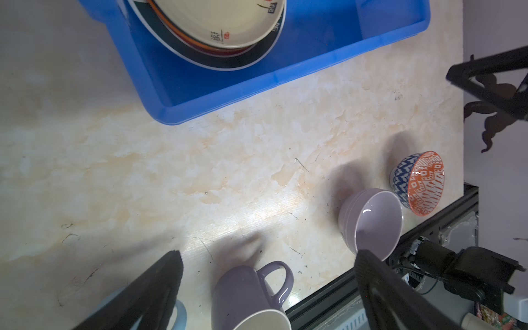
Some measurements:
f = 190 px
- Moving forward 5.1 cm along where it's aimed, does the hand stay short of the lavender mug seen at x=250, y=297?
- yes
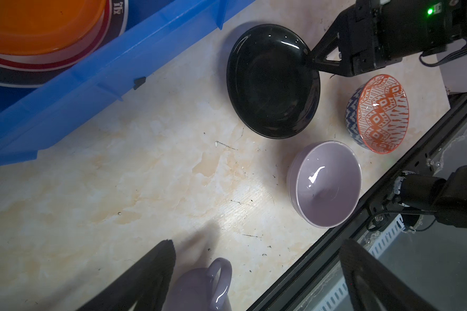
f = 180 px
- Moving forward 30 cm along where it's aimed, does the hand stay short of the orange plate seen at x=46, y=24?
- no
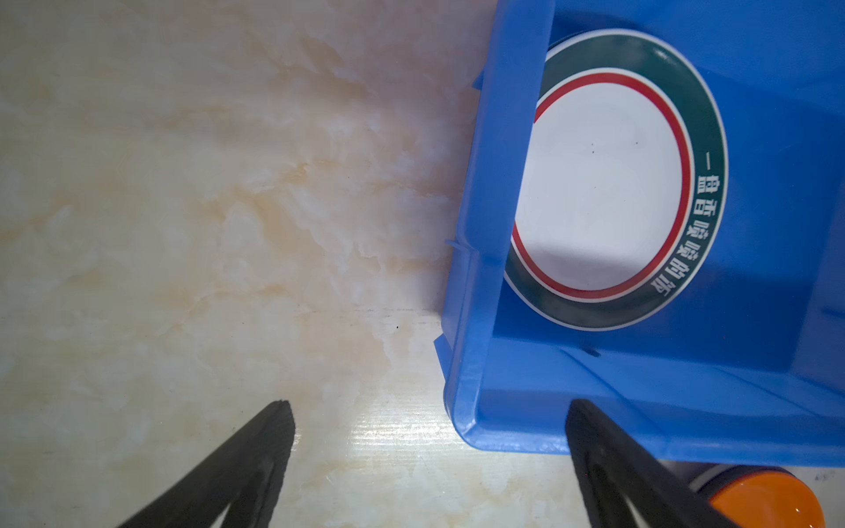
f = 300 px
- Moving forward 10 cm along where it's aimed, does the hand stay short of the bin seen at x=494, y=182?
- no
